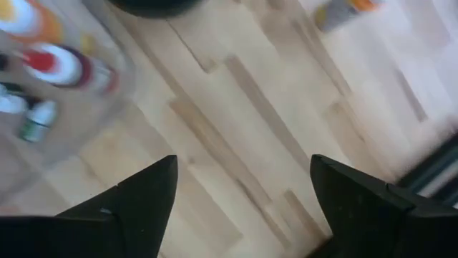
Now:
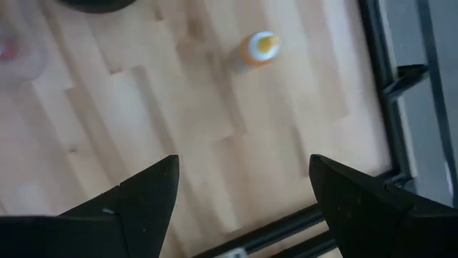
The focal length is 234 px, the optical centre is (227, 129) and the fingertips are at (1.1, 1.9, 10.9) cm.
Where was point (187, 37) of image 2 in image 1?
[269, 12]
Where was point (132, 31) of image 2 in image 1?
[215, 23]
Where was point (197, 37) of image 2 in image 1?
[279, 9]
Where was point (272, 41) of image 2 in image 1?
out of view
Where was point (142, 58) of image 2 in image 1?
[230, 47]
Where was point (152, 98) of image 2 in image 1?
[253, 84]
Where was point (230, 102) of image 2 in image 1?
[327, 65]
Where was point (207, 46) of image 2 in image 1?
[291, 16]
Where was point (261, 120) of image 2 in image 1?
[364, 76]
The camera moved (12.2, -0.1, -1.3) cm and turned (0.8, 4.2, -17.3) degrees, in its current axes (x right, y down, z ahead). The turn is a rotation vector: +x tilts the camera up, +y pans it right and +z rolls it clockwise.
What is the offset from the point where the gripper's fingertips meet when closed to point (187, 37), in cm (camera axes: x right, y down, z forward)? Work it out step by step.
Same point in image 1: (269, 12)
Lens distortion: small
Without the rotation = (269, 12) rotated by (-0.8, -4.2, 17.3) degrees = (283, 33)
Shift in x = 283 − 187 = 96 px
Pixels from centre = 283 − 227 = 56 px
Depth = (focal length × move right − pixels from centre × move ahead) ÷ shift = (234 × 12.2 − 56 × (-1.3)) ÷ 96 = (2854.8 − (-72.8)) ÷ 96 = 2927.6 ÷ 96 = 30.5 cm
Right of the camera = (x − centre x) × depth ÷ focal length = (187 − 227) × 30.5 ÷ 234 = -5.2 cm
Down from the camera = (y − centre y) × depth ÷ focal length = (37 − 129) × 30.5 ÷ 234 = -12.0 cm
From the fingertips = (right, down, depth) − fingertips = (-5.2, -12.0, 30.5) − (1.1, 1.9, 10.9) = (-6.3, -13.9, 19.6) cm
Would the fingertips close on that exact spot? no
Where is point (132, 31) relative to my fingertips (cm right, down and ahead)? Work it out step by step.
Same point in image 1: (215, 23)
Lens distortion: small
Without the rotation = (215, 23) rotated by (-0.8, -4.2, 17.3) degrees = (230, 25)
Shift in x = 230 − 132 = 98 px
Pixels from centre = 230 − 227 = 3 px
Depth = (focal length × move right − pixels from centre × move ahead) ÷ shift = (234 × 12.2 − 3 × (-1.3)) ÷ 98 = (2854.8 − (-3.9)) ÷ 98 = 2858.7 ÷ 98 = 29.2 cm
Right of the camera ≈ -12.0 cm
Down from the camera ≈ -12.2 cm
From the fingertips = (right, down, depth) − fingertips = (-12.0, -12.2, 29.2) − (1.1, 1.9, 10.9) = (-13.1, -14.1, 18.3) cm
Would the fingertips close on that exact spot? no
